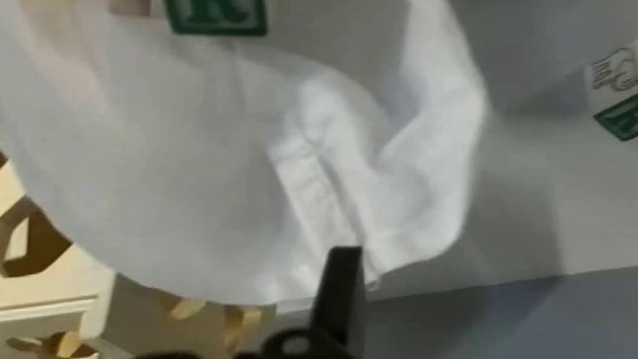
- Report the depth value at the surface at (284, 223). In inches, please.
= 8.7
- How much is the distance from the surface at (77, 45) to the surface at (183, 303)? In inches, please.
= 4.9
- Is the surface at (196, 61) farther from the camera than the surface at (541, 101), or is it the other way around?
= surface at (541, 101)
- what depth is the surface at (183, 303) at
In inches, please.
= 12.2
